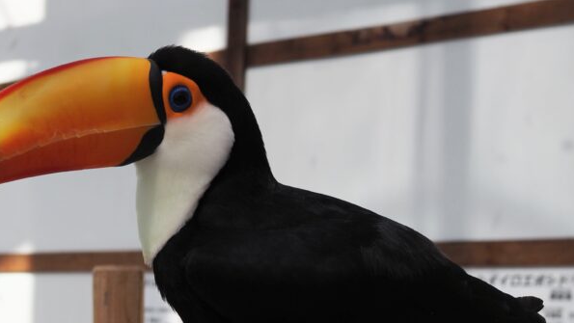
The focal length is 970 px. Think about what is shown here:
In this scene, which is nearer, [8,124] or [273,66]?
[8,124]

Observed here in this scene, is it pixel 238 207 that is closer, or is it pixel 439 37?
pixel 238 207

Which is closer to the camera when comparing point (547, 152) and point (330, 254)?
point (330, 254)

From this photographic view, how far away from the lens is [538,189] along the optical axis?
326 cm

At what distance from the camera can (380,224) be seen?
49.3 inches

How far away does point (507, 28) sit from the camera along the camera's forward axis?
132 inches

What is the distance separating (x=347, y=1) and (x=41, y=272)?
6.24ft

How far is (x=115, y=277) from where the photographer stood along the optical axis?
6.68 feet

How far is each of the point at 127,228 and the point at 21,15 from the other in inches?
49.7

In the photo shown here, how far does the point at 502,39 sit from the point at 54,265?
223 cm

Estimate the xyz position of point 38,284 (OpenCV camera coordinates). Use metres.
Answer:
(-1.15, 0.57, 4.45)

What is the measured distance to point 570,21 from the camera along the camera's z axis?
3251 mm

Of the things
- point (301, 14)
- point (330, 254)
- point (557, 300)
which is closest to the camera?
point (330, 254)

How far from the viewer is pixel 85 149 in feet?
4.27

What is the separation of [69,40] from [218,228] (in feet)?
11.2

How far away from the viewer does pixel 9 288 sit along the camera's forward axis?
14.9 ft

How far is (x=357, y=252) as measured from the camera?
3.89 ft

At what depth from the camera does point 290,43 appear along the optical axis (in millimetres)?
3783

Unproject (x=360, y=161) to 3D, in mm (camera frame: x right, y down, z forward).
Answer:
(269, 0, 3609)

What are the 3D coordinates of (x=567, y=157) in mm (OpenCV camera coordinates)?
(907, -11, 3210)

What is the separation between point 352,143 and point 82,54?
1482 mm

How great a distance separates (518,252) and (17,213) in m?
2.44

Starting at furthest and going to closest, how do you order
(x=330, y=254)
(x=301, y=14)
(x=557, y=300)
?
(x=301, y=14) → (x=557, y=300) → (x=330, y=254)
